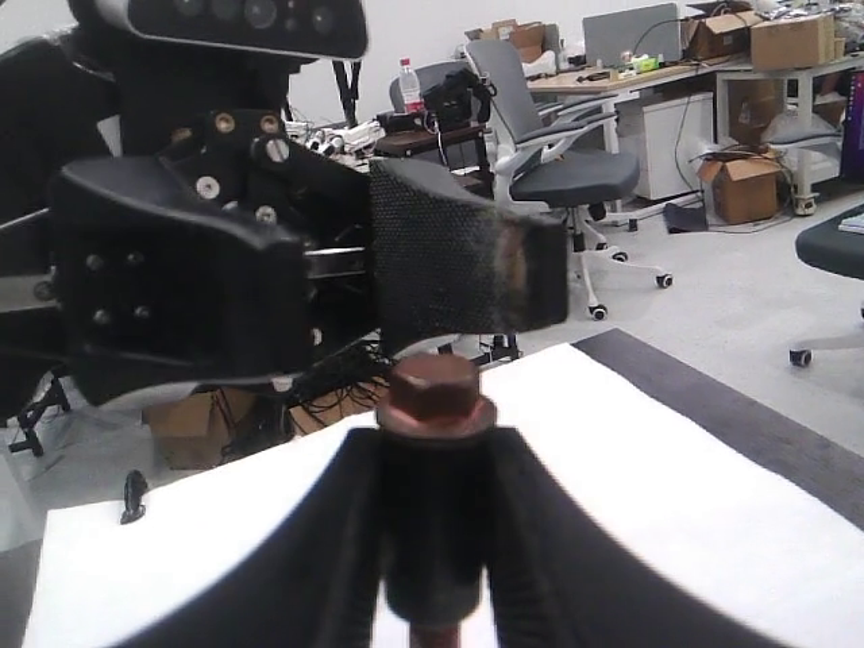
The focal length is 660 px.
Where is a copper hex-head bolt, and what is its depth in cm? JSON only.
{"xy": [434, 401], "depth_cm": 10.4}
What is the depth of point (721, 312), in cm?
239.9
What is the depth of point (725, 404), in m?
0.65
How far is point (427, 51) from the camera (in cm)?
437.6
